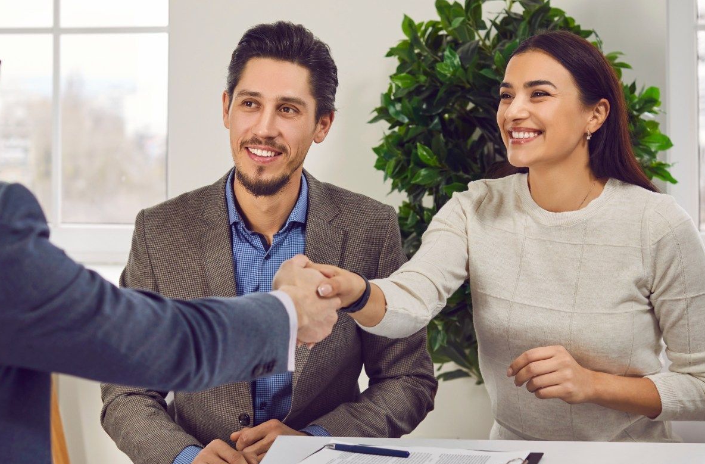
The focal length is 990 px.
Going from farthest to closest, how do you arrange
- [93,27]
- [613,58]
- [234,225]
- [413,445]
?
[93,27], [613,58], [234,225], [413,445]

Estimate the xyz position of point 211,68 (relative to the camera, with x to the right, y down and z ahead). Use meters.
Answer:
(-0.45, -0.52, 3.14)

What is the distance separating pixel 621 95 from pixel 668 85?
1.10 meters

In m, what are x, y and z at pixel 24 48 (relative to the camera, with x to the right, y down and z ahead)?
(-1.13, -0.63, 3.38)

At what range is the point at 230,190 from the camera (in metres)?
2.14

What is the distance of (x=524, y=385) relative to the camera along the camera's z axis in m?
2.02

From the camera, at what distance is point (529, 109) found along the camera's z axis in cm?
207

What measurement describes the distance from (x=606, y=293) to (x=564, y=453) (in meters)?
0.50

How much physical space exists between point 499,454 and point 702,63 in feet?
6.80

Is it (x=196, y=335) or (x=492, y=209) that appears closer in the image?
(x=196, y=335)

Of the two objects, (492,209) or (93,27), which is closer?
(492,209)

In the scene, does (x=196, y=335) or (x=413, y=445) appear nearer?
(x=196, y=335)

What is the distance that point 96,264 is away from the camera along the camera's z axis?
3.32m

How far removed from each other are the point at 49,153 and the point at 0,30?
454 millimetres

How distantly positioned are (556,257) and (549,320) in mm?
132

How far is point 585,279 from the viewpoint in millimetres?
2023

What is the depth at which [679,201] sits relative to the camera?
3.19 m

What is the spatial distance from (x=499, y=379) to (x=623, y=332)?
10.8 inches

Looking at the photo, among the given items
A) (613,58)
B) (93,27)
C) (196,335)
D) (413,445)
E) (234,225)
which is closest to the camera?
(196,335)

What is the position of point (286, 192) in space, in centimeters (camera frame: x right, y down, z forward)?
(-14, -8, 212)

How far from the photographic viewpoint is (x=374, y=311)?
1879 mm

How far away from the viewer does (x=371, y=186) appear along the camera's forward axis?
3.10 metres

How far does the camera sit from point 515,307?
205 cm
